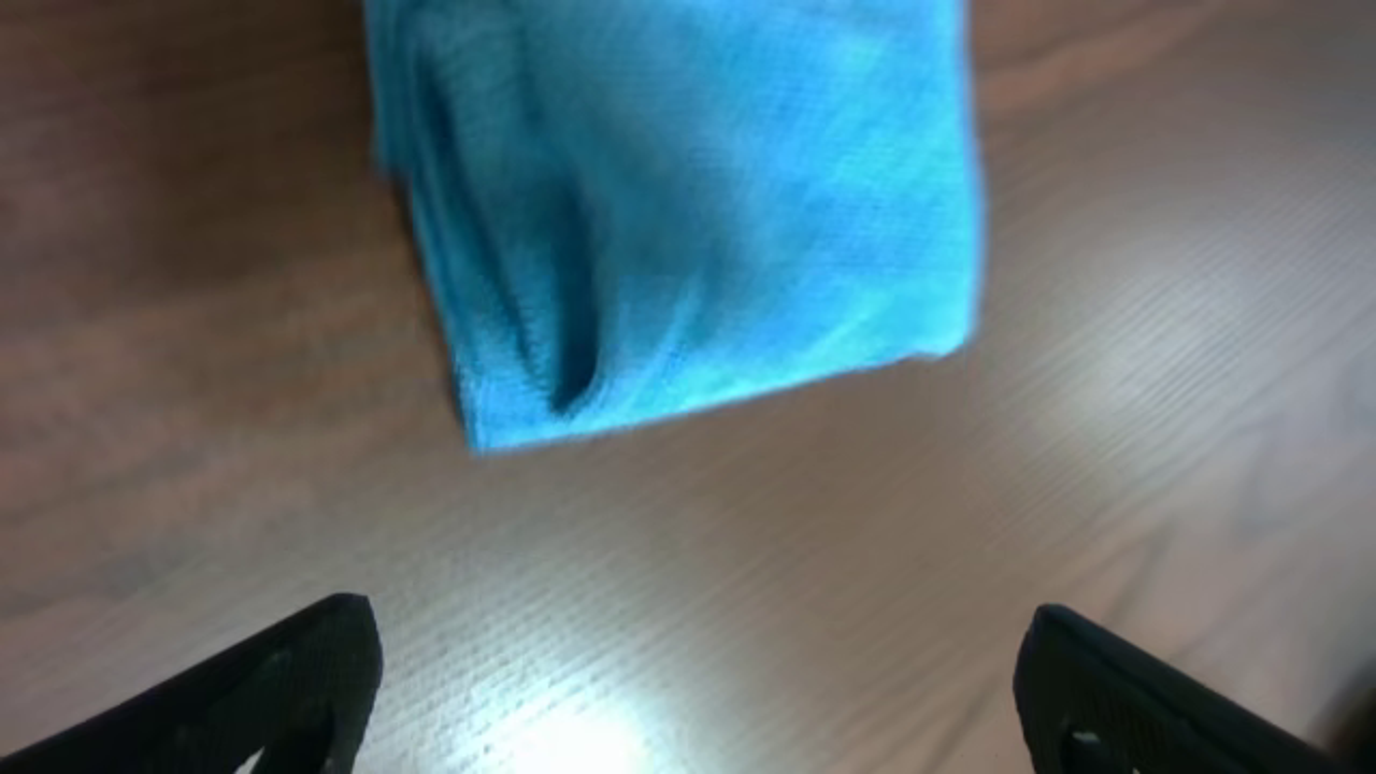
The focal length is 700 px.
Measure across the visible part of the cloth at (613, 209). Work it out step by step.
Physical span ≈ 13.9 cm
Edge pixels: (416, 226), (977, 180)
Span in pixels = sqrt((977 - 416)^2 + (226 - 180)^2) = 563 px
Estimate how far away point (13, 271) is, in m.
0.138
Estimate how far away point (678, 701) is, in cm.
20.7
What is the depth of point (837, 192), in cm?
16.2
